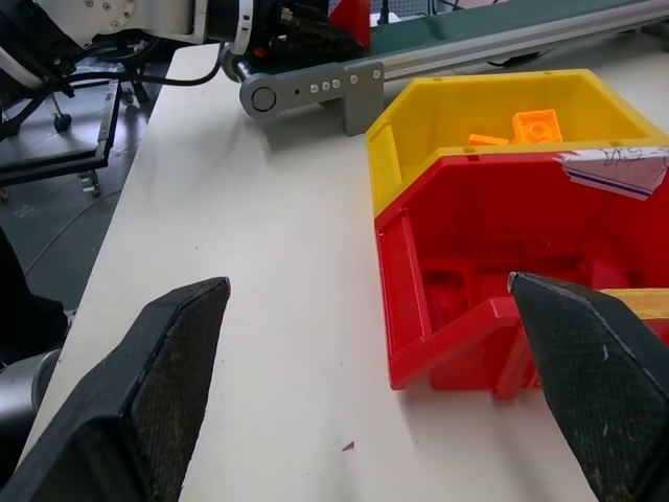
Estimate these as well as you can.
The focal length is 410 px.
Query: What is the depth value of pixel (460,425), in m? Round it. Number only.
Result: 0.20
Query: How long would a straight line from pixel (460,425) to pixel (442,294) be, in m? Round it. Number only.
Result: 0.08
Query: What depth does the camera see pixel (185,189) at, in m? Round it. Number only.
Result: 0.36
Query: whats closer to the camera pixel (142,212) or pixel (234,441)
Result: pixel (234,441)
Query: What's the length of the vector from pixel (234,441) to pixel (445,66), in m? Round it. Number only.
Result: 0.38
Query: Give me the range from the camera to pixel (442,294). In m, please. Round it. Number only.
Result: 0.25
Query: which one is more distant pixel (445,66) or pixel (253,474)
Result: pixel (445,66)
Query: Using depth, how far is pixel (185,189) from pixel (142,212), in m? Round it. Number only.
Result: 0.04
